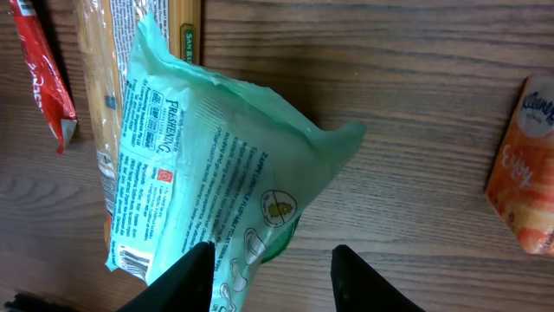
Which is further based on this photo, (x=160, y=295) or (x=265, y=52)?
(x=265, y=52)

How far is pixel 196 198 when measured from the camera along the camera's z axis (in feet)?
0.311

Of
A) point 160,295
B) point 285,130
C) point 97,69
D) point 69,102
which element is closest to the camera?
point 160,295

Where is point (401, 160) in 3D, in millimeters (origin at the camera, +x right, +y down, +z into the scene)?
(82, 4, 181)

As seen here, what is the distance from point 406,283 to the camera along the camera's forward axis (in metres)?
0.217

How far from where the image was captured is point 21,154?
28.4 centimetres

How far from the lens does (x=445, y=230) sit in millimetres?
191

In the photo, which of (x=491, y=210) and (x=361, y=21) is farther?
(x=491, y=210)

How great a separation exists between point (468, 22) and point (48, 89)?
0.978ft

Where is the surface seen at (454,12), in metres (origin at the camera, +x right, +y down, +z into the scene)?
(0.093, -0.074, 0.144)

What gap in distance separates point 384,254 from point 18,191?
1.260 feet

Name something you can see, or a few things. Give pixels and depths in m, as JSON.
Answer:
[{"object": "barcode", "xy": [130, 259], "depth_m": 0.123}]

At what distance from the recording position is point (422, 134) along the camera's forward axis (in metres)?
0.171

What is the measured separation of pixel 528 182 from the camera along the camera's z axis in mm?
130

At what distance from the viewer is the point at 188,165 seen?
3.60 inches

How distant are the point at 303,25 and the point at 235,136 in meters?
0.115

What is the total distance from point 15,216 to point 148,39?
1.240 feet

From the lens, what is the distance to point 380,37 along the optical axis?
0.517 ft
